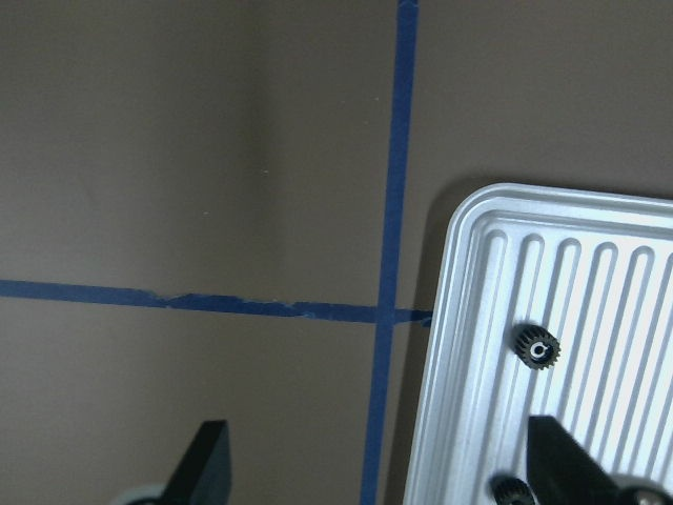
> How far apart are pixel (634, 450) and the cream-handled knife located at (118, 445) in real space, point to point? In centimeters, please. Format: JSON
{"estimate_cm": null}
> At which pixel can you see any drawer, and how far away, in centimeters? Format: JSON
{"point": null, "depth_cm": null}
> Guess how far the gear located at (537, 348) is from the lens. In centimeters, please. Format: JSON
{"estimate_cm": 27.2}
